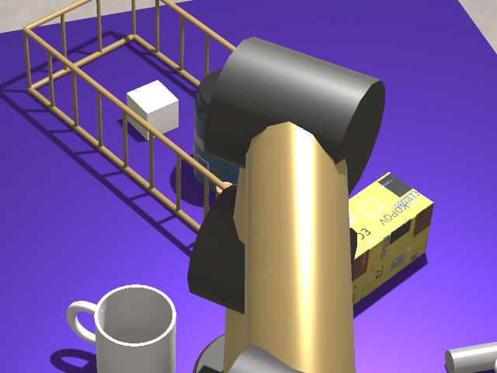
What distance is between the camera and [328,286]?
3.640ft

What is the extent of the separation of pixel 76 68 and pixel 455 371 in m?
0.546

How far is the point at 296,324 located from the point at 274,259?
0.061m

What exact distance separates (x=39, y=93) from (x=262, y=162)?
0.658 metres

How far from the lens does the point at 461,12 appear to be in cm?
194.4

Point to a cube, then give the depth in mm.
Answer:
(154, 108), 1714 mm

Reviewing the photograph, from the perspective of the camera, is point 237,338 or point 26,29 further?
point 26,29

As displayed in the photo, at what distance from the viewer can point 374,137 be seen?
4.169 feet

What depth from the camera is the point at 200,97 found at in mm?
1609

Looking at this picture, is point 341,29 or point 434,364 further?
point 341,29

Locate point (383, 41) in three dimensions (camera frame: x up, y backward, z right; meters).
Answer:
(0.185, -1.892, 0.172)

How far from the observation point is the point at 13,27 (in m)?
3.121

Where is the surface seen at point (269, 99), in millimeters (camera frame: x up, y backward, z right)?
(70, -1198, 17)

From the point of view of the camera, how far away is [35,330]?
4.995 feet

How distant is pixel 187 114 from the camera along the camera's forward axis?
1775 mm

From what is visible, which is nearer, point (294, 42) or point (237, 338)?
point (237, 338)

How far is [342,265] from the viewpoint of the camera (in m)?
1.134

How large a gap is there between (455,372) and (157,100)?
1.595 ft
